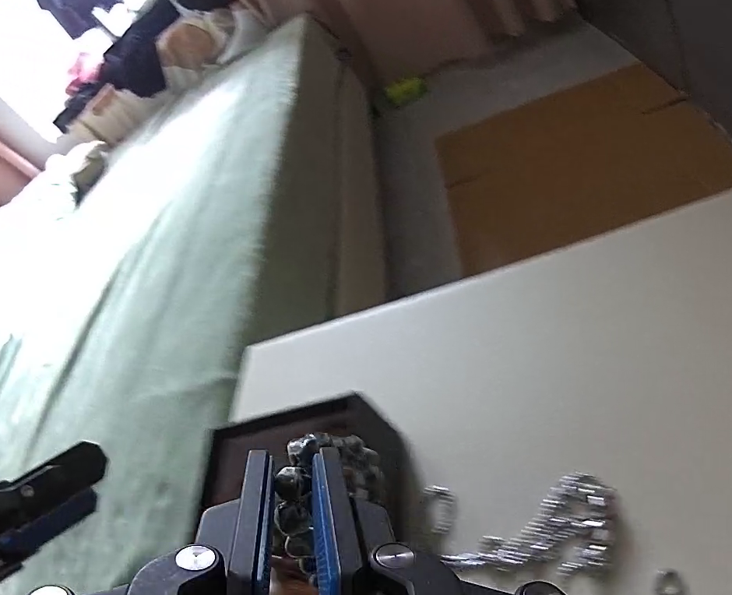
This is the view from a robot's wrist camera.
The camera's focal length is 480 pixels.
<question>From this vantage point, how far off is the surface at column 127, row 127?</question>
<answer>166.7 centimeters</answer>
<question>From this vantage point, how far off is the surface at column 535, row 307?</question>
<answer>28.6 centimeters</answer>
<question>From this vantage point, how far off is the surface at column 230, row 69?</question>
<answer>128.1 centimeters</answer>
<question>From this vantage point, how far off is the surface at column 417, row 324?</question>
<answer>32.7 centimeters</answer>
